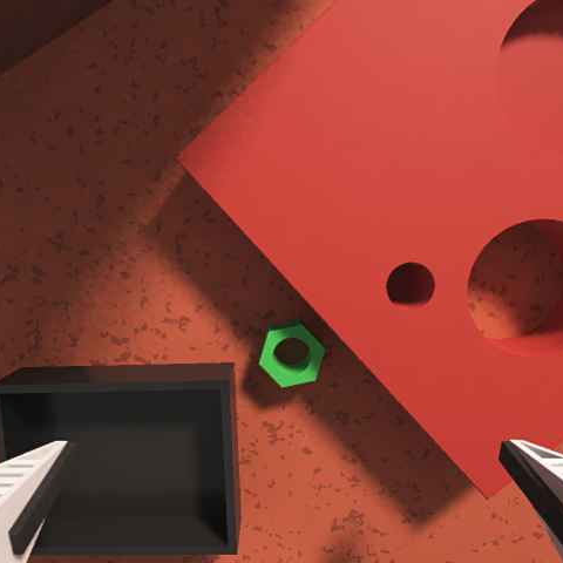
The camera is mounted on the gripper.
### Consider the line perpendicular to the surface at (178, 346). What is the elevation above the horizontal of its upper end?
90°

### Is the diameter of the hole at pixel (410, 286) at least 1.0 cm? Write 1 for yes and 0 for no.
1

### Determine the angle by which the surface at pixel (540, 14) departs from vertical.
90°

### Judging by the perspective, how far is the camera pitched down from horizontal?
83°

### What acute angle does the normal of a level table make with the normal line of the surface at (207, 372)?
90°

